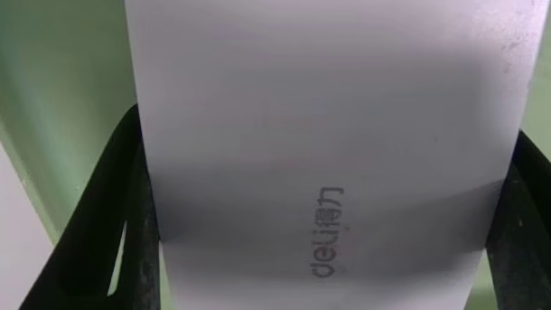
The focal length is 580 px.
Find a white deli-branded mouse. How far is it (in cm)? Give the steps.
Pixel: (338, 108)
Edge pixels: (137, 98), (527, 98)
Apparent span = 527 - 137 = 390 px
Actual span ~ 6.8 cm
Distance = focal length * actual span / apparent span = 580 * 6.8 / 390 = 10.1 cm
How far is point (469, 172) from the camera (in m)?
0.110
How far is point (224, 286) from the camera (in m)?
0.129
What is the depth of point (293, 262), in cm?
12.4
